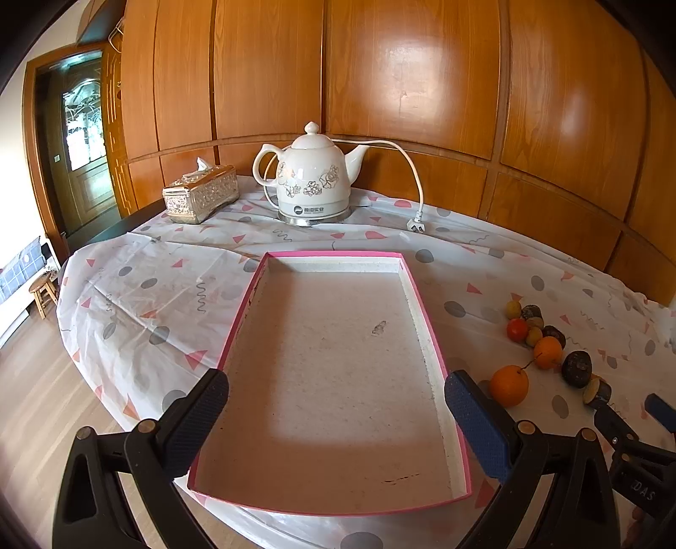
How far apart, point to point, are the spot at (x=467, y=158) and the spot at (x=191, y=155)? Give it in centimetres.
approximately 83.7 centimetres
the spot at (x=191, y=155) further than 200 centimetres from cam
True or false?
false
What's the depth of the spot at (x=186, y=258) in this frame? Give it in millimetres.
approximately 391 millimetres
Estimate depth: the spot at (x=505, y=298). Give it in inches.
approximately 12.8 inches
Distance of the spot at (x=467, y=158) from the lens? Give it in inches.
approximately 16.9 inches
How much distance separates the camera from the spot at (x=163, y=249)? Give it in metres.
approximately 0.424 metres
